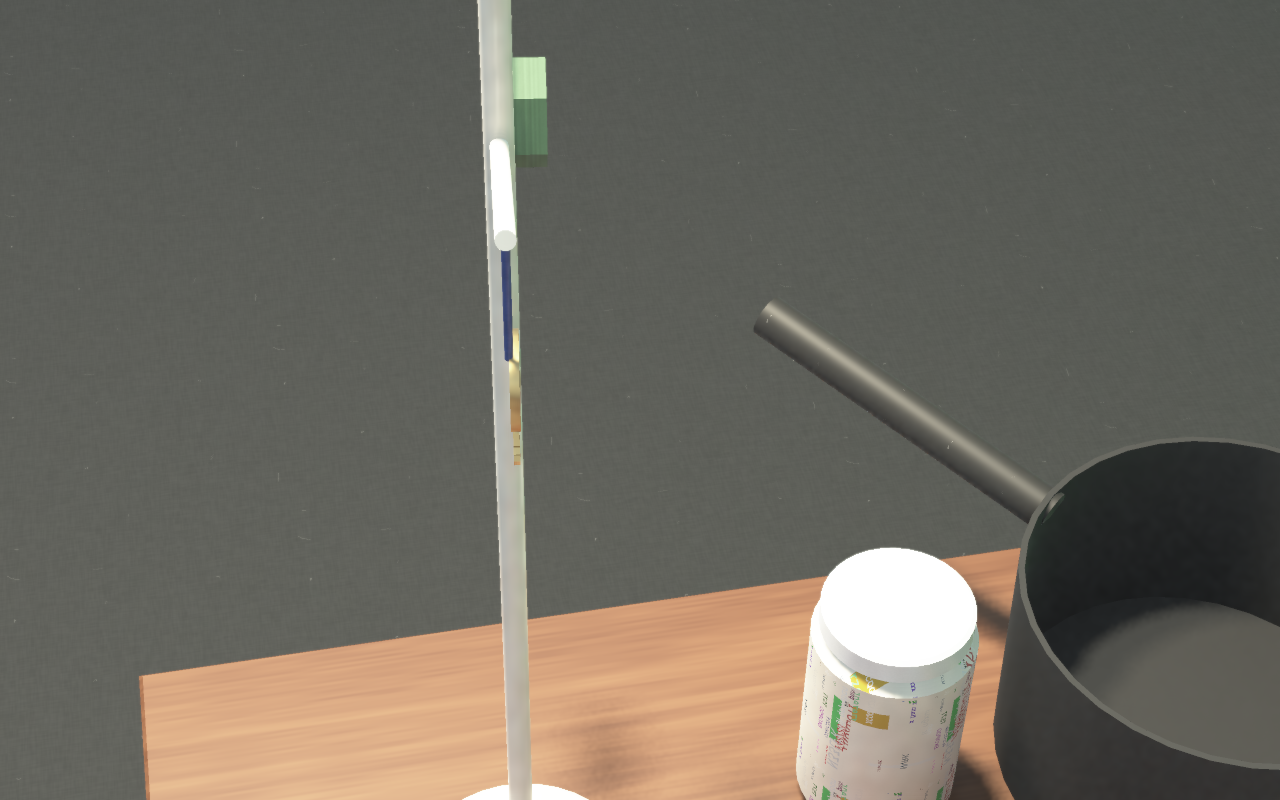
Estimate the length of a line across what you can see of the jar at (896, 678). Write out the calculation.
Actual size ≈ 7.3 cm
Endpoints: (806, 669), (970, 686)
Size in pixels = sqrt((970 - 806)^2 + (686 - 669)^2) = 165 px
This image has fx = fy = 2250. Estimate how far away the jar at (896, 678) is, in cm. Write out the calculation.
Distance from the camera = focal length * actual size / size in pixels = 2250 * 7.3 / 165 = 99.5 cm
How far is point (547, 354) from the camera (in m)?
2.351
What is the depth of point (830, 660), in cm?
99.4
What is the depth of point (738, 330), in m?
2.383
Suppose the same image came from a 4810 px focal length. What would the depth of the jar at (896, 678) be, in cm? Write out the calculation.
Distance from the camera = focal length * actual size / size in pixels = 4810 * 7.3 / 165 = 212.8 cm
